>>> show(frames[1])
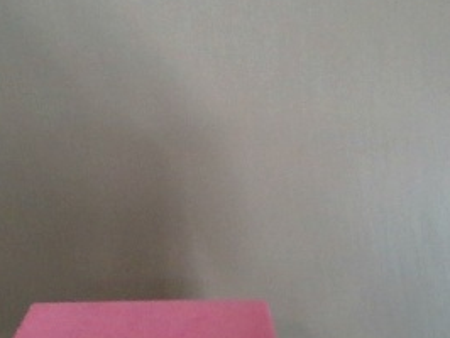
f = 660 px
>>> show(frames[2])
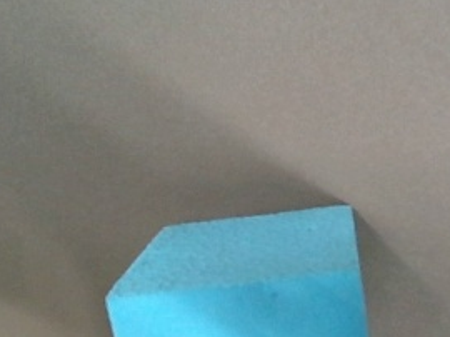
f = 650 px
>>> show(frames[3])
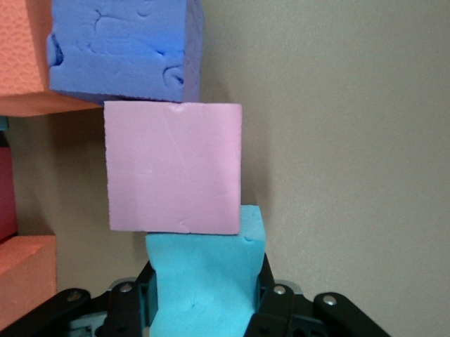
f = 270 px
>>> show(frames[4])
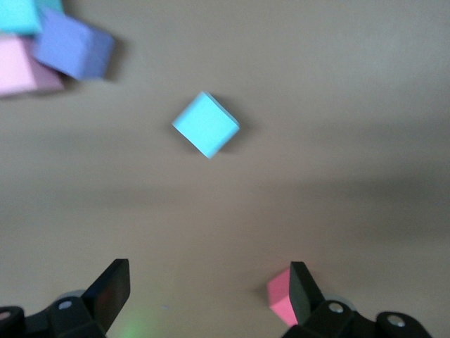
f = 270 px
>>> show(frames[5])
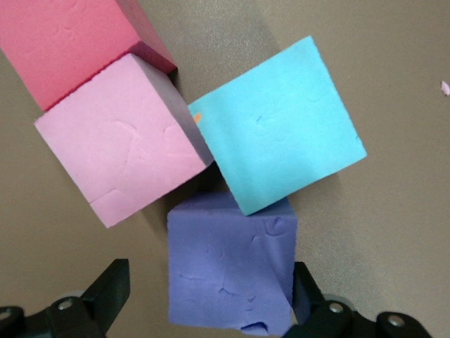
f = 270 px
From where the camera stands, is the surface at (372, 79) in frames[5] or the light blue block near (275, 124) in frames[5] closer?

The light blue block near (275, 124) in frames[5]

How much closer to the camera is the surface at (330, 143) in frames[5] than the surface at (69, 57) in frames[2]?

8.2 centimeters

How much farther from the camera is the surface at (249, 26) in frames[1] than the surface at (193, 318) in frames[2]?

4.1 centimeters

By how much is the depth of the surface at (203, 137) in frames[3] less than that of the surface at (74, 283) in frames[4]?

38.5 centimeters

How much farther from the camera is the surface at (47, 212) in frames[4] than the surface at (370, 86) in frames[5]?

29.2 centimeters

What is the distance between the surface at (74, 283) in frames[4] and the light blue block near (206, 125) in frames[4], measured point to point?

39.8 centimeters

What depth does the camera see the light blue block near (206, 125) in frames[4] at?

35.1 centimeters

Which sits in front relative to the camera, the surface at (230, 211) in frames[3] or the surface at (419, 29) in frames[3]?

The surface at (230, 211) in frames[3]

